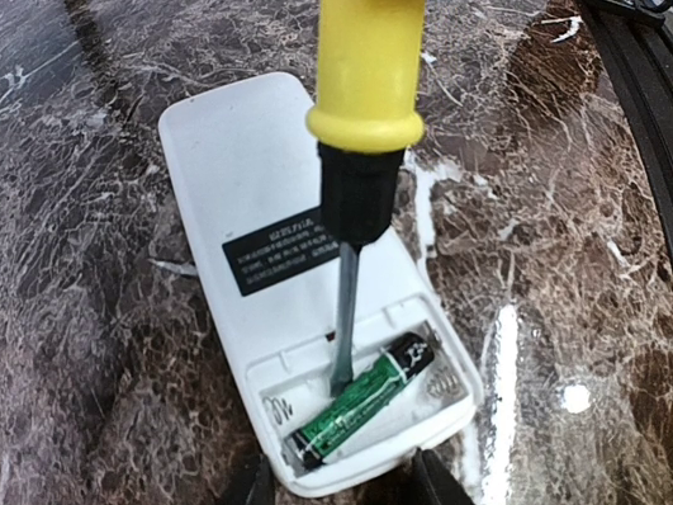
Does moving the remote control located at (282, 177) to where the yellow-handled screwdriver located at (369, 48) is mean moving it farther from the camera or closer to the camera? closer
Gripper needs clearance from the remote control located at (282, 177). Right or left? right
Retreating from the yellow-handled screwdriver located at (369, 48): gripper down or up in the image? down
